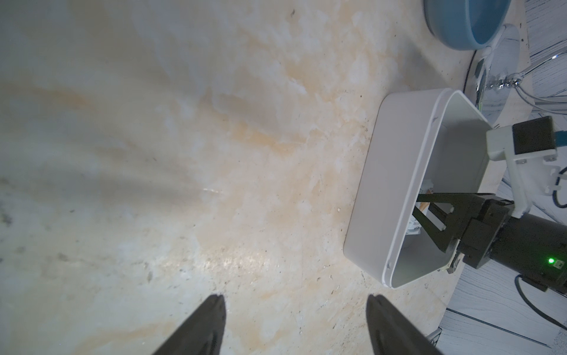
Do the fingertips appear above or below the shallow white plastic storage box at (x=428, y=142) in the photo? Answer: The fingertips appear below the shallow white plastic storage box at (x=428, y=142) in the photo.
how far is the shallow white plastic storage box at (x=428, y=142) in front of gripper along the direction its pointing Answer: 3.8 in or so.
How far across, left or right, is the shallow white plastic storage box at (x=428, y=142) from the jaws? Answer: Best guess: 4.5 in right.
